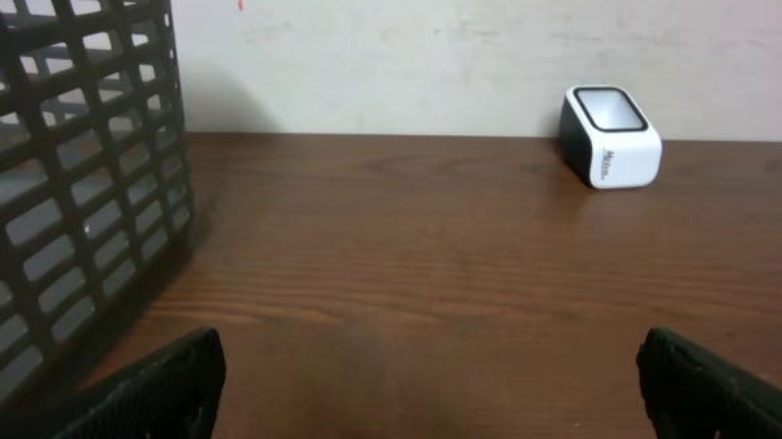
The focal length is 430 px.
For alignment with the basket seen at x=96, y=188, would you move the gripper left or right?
left
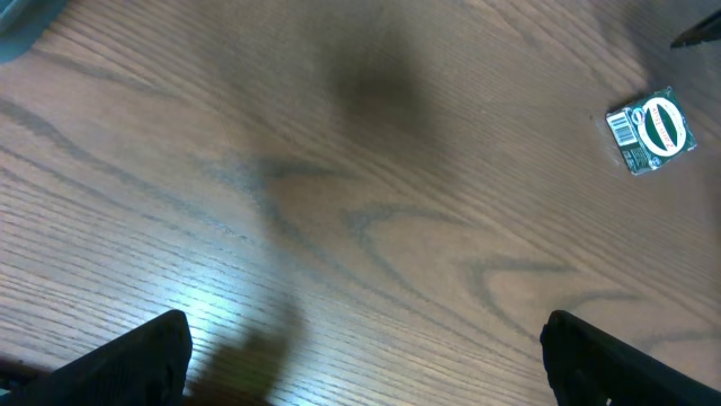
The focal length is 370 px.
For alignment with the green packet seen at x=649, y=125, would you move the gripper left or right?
right
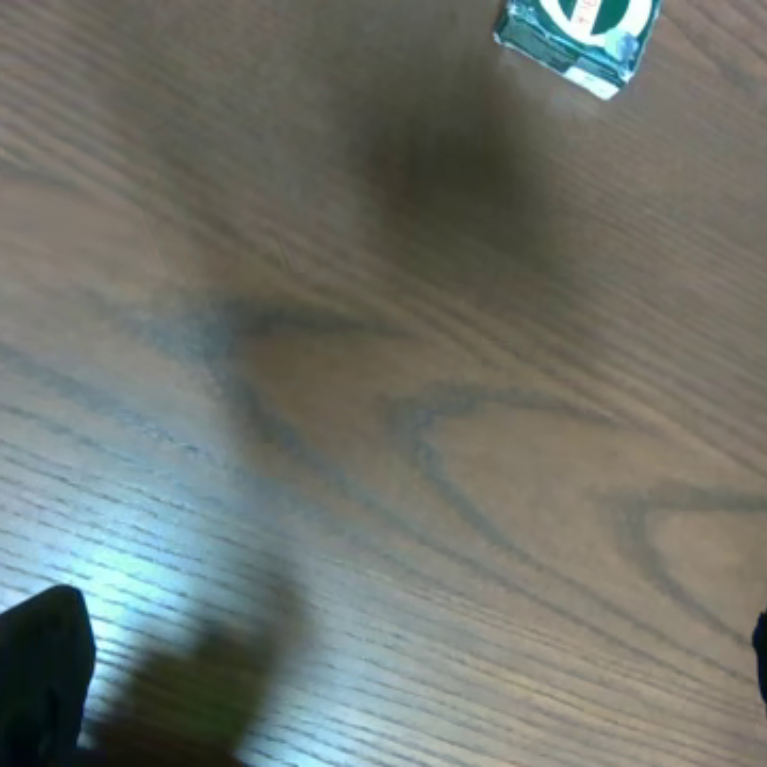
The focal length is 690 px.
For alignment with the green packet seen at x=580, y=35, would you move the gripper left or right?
right
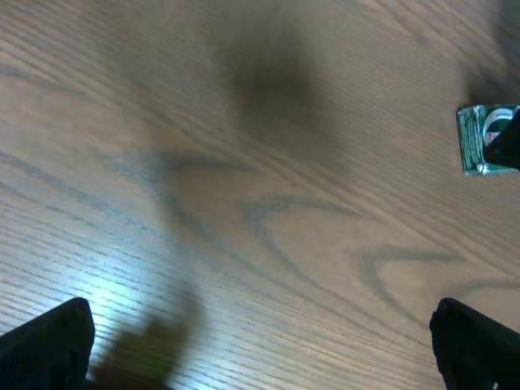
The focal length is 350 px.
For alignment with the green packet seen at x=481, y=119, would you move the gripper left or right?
right
